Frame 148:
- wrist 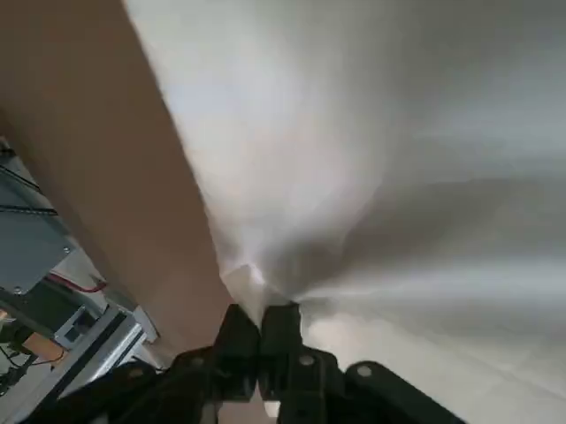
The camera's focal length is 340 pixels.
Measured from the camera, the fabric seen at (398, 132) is 10 centimeters away.
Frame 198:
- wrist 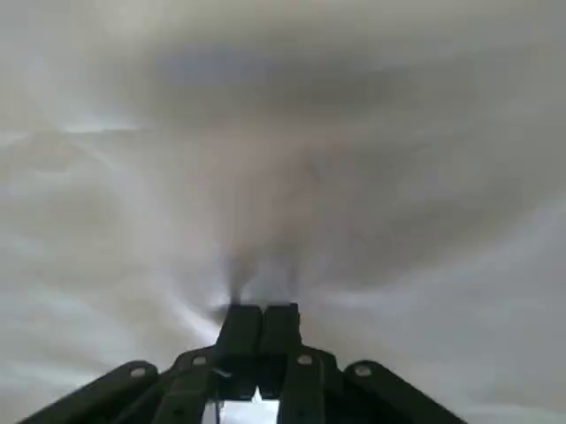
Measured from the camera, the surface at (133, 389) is 9 centimeters away.
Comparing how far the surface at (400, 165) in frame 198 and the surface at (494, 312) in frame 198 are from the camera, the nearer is the surface at (400, 165) in frame 198.
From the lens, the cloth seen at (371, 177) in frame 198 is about 12 centimeters away.
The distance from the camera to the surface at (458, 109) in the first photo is 9 centimeters.
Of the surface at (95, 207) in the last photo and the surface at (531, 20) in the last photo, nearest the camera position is the surface at (531, 20) in the last photo.
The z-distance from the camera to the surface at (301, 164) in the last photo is 12 centimeters.
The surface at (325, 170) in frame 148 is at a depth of 12 centimeters.
